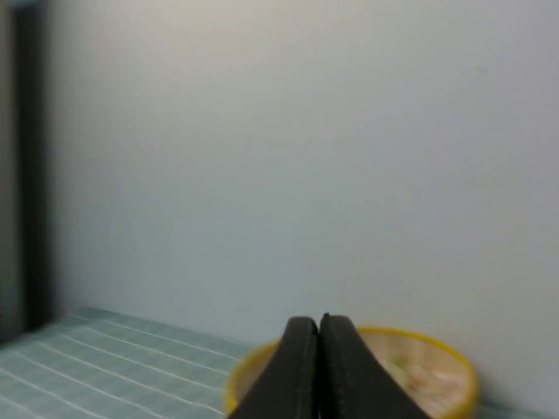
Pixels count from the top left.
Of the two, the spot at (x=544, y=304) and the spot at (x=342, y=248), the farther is the spot at (x=342, y=248).
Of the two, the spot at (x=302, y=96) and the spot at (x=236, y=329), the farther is the spot at (x=236, y=329).
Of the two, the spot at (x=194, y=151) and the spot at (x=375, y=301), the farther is the spot at (x=194, y=151).
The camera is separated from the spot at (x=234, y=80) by 65 cm.
